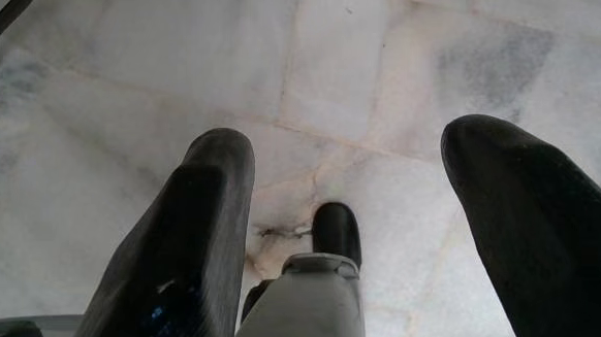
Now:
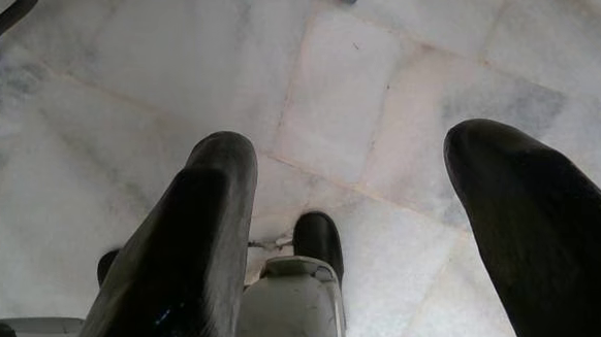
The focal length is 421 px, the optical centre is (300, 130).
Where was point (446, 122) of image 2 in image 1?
[443, 72]
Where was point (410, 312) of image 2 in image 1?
[431, 260]
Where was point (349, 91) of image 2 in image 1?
[346, 53]
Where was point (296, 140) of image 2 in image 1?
[301, 106]
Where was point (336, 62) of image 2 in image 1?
[330, 27]
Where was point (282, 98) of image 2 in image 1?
[282, 67]
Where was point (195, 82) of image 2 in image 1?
[196, 62]
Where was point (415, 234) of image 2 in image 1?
[427, 183]
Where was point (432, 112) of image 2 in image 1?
[428, 64]
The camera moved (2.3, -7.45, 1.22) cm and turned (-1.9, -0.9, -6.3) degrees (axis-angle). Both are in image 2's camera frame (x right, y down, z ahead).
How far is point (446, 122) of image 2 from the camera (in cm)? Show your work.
Match in image 1: (443, 72)
Lens distortion: small
Without the rotation = (443, 72) rotated by (1.9, 0.9, 6.3) degrees = (457, 74)
Shift in y = 74 - 122 = -48 px
Pixels from centre = 74 - 130 = -56 px
Depth = (focal length * move down - pixels from centre * move ahead) / shift = (421 * (-7.45) - (-56) * 1.22) / (-48) = (-3136.45 - (-68.32)) / (-48) = -3068.13 / (-48) = 63.9 cm
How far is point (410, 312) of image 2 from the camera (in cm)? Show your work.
Match in image 1: (431, 260)
Lens distortion: small
Without the rotation = (431, 260) rotated by (1.9, 0.9, 6.3) degrees = (423, 259)
Shift in y = 259 - 312 = -53 px
Pixels from centre = 259 - 130 = 129 px
Depth = (focal length * move down - pixels from centre * move ahead) / shift = (421 * (-7.45) - 129 * 1.22) / (-53) = (-3136.45 - 157.38) / (-53) = -3293.83 / (-53) = 62.1 cm
